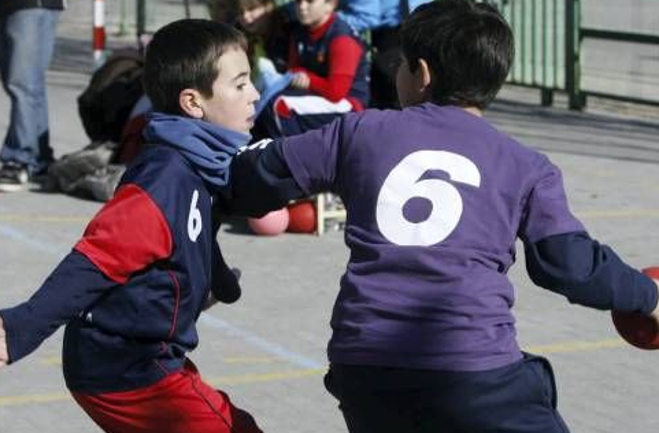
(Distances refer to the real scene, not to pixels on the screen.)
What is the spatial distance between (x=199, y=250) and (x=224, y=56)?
47 cm

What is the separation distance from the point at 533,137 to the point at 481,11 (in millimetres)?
14404

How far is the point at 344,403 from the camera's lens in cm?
584

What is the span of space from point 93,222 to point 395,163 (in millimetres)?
756

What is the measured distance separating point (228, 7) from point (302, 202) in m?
1.30

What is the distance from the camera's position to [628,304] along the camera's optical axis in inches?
226

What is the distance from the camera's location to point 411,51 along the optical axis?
585 centimetres

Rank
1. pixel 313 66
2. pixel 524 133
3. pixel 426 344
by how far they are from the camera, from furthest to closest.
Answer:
pixel 524 133 → pixel 313 66 → pixel 426 344

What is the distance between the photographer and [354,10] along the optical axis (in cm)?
1536

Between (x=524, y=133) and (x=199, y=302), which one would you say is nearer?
(x=199, y=302)

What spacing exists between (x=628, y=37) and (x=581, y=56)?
94cm

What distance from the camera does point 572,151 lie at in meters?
19.0

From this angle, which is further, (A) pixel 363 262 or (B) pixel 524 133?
(B) pixel 524 133

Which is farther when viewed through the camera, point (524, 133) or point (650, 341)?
point (524, 133)

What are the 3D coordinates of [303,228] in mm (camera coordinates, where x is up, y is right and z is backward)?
(-61, -136, -14333)

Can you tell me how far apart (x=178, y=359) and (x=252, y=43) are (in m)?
8.49

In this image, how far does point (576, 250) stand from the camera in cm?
563

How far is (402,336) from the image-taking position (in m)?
5.64

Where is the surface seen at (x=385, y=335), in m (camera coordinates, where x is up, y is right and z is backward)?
(-0.25, 0.12, -5.68)

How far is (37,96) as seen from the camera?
16.2 metres

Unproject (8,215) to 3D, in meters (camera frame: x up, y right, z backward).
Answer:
(0.00, -1.74, -14.90)

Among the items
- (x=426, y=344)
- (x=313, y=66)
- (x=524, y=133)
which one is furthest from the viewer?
(x=524, y=133)

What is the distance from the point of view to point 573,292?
18.6 feet
